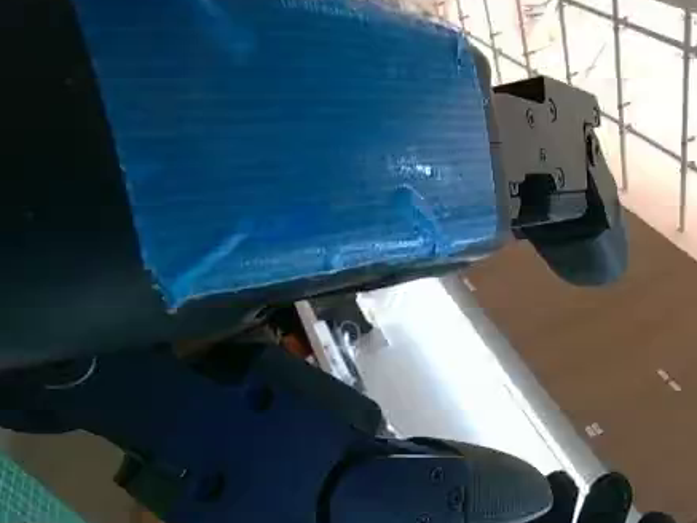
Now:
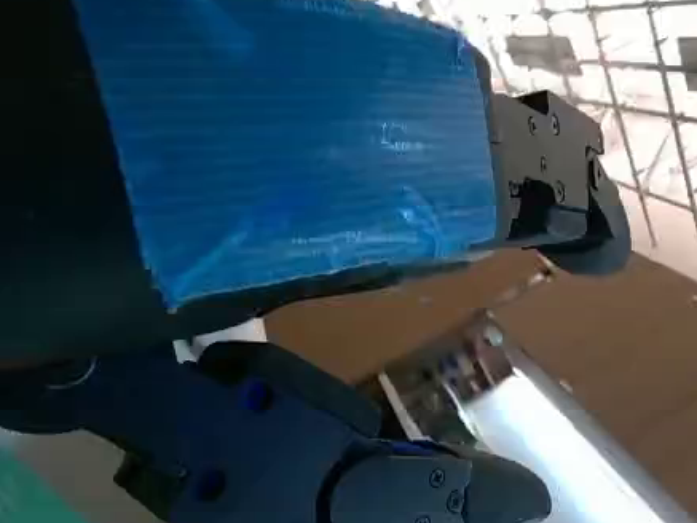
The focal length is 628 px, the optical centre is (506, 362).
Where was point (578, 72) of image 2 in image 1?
out of view
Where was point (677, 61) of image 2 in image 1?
out of view
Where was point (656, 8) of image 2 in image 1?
out of view
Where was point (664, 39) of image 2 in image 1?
out of view
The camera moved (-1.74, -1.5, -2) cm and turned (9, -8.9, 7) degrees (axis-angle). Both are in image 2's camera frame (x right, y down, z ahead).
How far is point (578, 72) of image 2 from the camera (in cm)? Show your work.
Same point in image 1: out of view, so can't triangulate
Depth by eye ≈ 427.1 cm
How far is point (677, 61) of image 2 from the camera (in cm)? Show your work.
Same point in image 1: out of view, so can't triangulate
Depth by eye ≈ 343.4 cm
